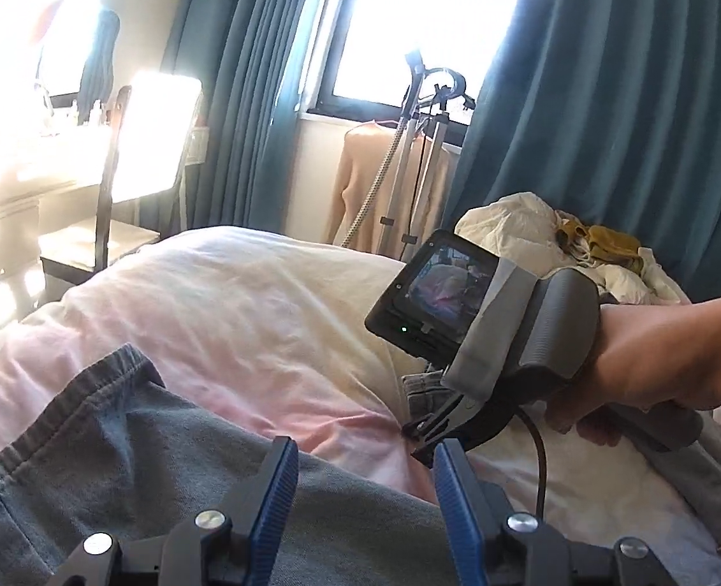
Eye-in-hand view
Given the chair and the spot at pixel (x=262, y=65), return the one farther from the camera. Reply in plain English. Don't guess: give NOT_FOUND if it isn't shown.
The spot at pixel (x=262, y=65) is farther.
